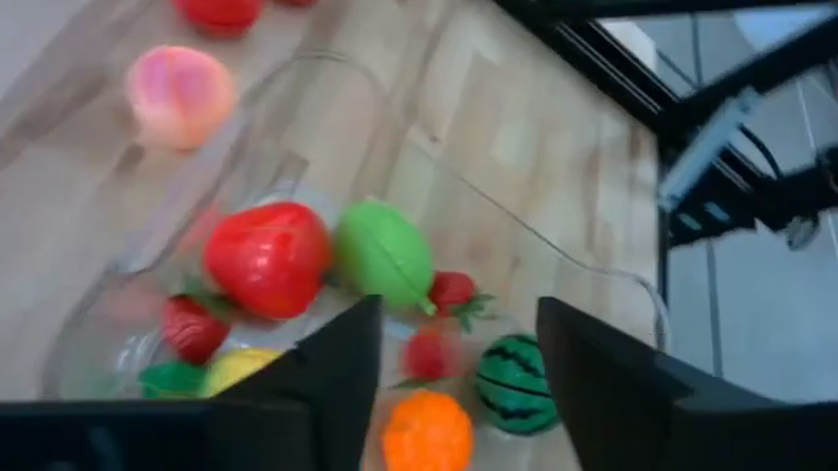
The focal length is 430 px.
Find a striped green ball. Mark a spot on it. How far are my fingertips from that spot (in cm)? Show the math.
Where the fingertips would meet: pixel (462, 313), depth ~ 11.0 cm
Striped green ball: pixel (515, 383), depth ~ 25.0 cm
Forward = object depth - fingertip depth = 25.0 - 11.0 = 14.0 cm
Right of the fingertips ~ 4.5 cm
Down from the fingertips ~ 6.6 cm
Straight-line distance = sqrt(forward**2 + right**2 + down**2) = sqrt(14.0**2 + 4.5**2 + 6.6**2) = 16.1 cm
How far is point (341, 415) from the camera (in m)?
0.070
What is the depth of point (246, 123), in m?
0.265
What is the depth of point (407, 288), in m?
0.239
